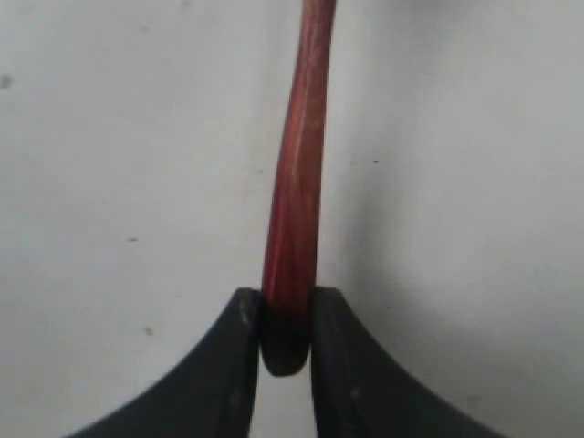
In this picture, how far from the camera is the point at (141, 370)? 0.153 metres
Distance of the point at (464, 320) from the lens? 0.167 metres
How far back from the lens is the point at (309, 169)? 0.108 metres
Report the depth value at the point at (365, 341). 0.089 metres
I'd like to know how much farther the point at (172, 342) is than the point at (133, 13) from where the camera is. 0.026 metres
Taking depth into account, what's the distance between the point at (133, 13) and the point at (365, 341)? 0.106 metres
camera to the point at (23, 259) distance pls 0.139 metres
